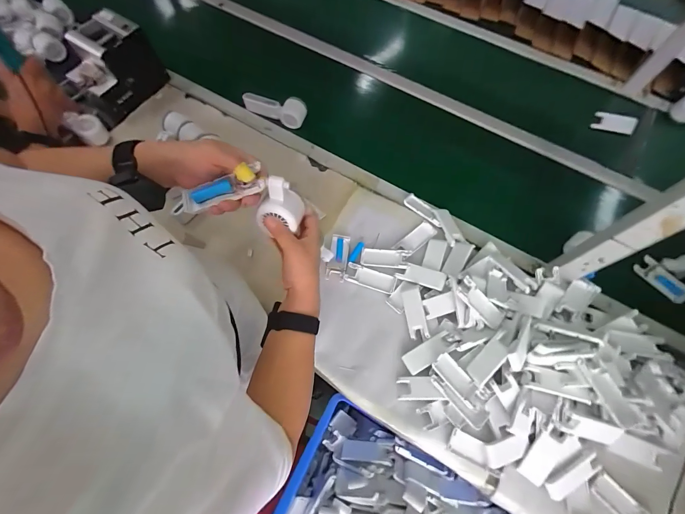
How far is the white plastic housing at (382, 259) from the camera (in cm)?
67.2
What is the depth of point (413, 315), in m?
0.622
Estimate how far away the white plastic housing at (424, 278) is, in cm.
64.8
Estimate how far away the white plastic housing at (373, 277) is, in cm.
66.1
